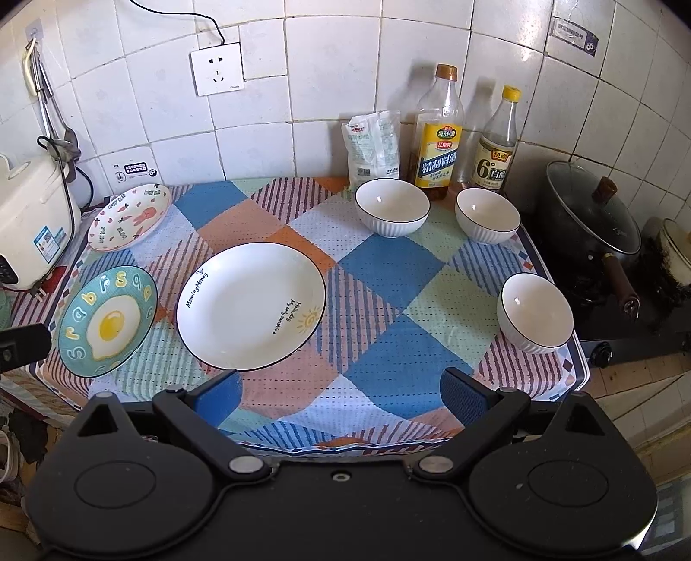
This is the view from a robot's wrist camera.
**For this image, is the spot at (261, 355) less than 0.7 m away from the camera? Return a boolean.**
True

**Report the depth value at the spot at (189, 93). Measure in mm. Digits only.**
443

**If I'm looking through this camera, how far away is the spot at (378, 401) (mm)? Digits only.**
355

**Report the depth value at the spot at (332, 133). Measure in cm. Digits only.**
53.6

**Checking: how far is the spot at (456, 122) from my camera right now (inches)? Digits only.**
17.8

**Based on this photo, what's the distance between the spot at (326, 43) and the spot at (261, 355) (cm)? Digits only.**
48.3

